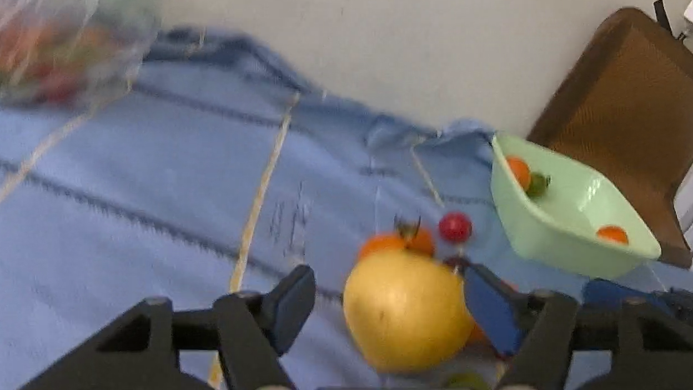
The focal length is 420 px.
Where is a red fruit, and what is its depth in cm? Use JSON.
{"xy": [455, 228], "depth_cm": 31.6}
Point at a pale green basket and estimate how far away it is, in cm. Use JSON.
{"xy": [553, 228], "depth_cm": 31.9}
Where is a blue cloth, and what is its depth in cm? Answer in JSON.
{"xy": [136, 208], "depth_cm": 20.4}
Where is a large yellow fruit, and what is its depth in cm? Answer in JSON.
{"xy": [408, 318], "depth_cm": 17.0}
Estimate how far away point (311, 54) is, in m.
0.418
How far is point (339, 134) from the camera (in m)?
0.388
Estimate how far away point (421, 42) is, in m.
0.431
